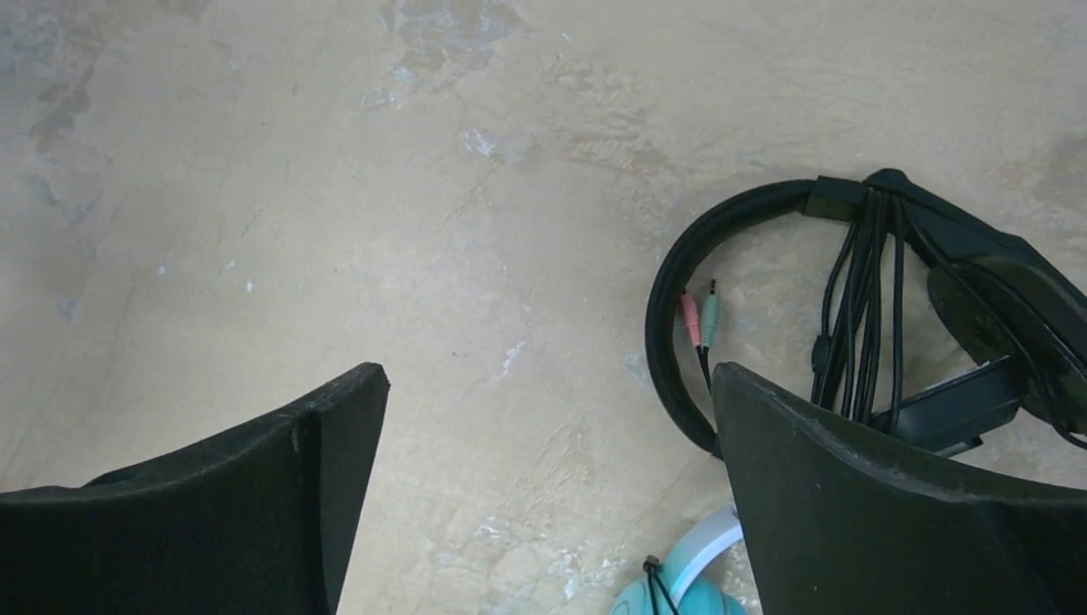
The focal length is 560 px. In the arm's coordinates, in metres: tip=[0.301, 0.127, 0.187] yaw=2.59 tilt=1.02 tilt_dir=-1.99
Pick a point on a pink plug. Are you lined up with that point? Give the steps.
Pink plug: at (688, 306)
Where the gripper would land if lowered straight down: (617, 376)
Offset right in the picture ≈ 0.041 m
Offset up in the picture ≈ 0.038 m
Picture right, in the arm's axes = (cos(yaw), sin(yaw)) = (cos(2.59), sin(2.59)) = (-0.852, 0.524)
Picture up, in the arm's axes = (-sin(yaw), cos(yaw)) = (-0.524, -0.852)
Move = offset right × picture right + offset up × picture up = 0.041 × (-0.852, 0.524) + 0.038 × (-0.524, -0.852) = (-0.055, -0.011) m
Target = tip + move = (0.301, 0.127) + (-0.055, -0.011) = (0.246, 0.116) m
Length of the move = √((-0.055)² + (-0.011)²) = 0.056 m
Lined up (within 0.02 m)? 0.056 ≥ 0.02, so no
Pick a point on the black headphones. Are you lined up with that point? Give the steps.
Black headphones: at (1009, 306)
Where the gripper would land if lowered straight down: (617, 376)
Offset right in the picture ≈ 0.172 m
Offset up in the picture ≈ 0.028 m
Picture right, in the arm's axes = (cos(yaw), sin(yaw)) = (cos(2.59), sin(2.59)) = (-0.852, 0.524)
Picture up, in the arm's axes = (-sin(yaw), cos(yaw)) = (-0.524, -0.852)
Move = offset right × picture right + offset up × picture up = 0.172 × (-0.852, 0.524) + 0.028 × (-0.524, -0.852) = (-0.161, 0.066) m
Target = tip + move = (0.301, 0.127) + (-0.161, 0.066) = (0.140, 0.193) m
Length of the move = √((-0.161)² + 0.066²) = 0.174 m
Lined up (within 0.02 m)? 0.174 ≥ 0.02, so no
